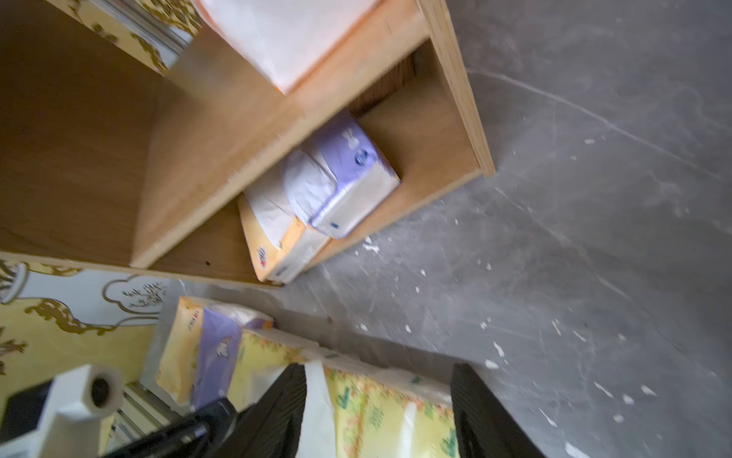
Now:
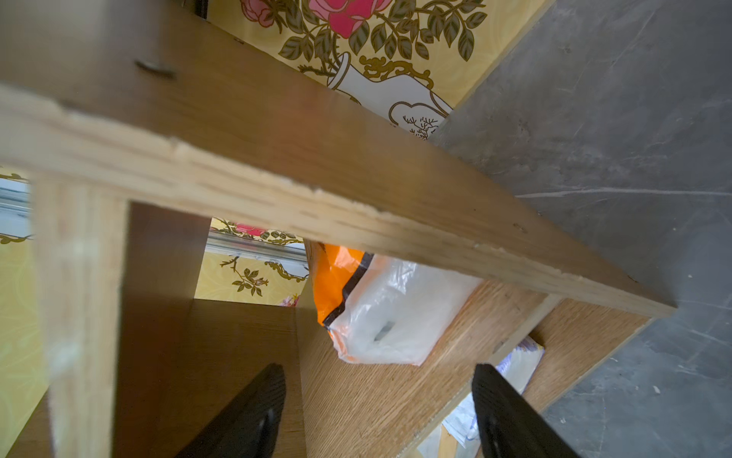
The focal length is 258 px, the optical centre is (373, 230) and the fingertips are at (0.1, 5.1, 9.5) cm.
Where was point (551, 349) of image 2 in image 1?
[405, 183]
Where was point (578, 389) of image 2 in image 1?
[409, 219]
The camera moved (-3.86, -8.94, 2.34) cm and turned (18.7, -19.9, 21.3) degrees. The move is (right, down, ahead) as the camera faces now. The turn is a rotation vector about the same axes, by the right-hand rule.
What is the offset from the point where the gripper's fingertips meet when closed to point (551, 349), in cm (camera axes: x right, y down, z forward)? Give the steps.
In image 1: (405, 183)
Lens distortion: small, but non-square pixels can throw off triangulation
Depth ≈ 24.0 cm
Right of the camera ≈ 16.5 cm
Down from the camera ≈ 10.4 cm
Offset = (right, down, depth) - fingertips = (16.5, 10.4, 24.0) - (0.1, 5.1, 9.5) = (16.4, 5.3, 14.5) cm
Between the fingers? no
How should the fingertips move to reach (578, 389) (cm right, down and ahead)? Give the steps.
In image 1: (409, 219)
Lens distortion: small, but non-square pixels can throw off triangulation
Depth ≈ 23.2 cm
Right of the camera ≈ 18.4 cm
Down from the camera ≈ 13.4 cm
Offset = (right, down, depth) - fingertips = (18.4, 13.4, 23.2) - (0.1, 5.1, 9.5) = (18.3, 8.3, 13.7) cm
Between the fingers? no
